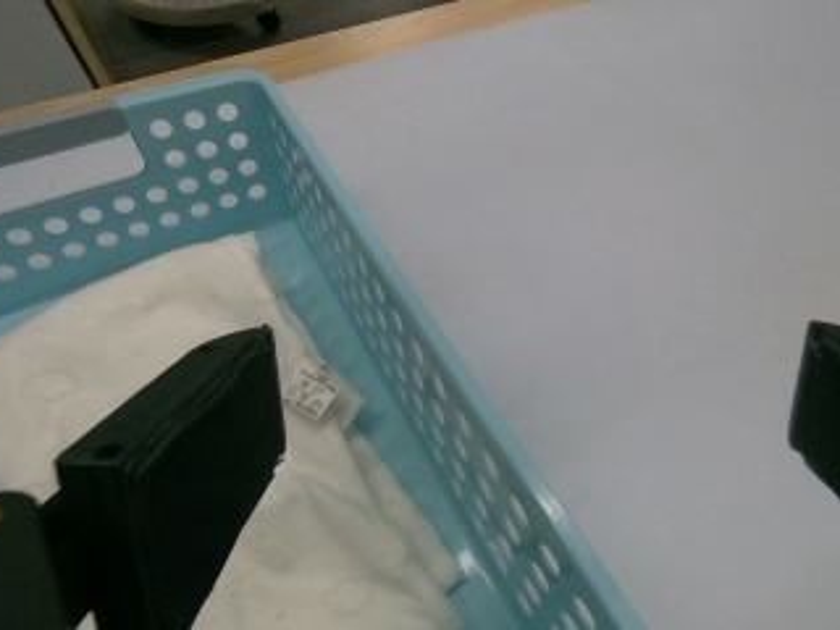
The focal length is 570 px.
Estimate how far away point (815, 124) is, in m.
0.389
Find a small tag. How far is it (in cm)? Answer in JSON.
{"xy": [311, 389], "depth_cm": 21.8}
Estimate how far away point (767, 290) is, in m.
0.297
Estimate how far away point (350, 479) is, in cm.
21.1
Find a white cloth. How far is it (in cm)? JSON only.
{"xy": [342, 563], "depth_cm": 19.3}
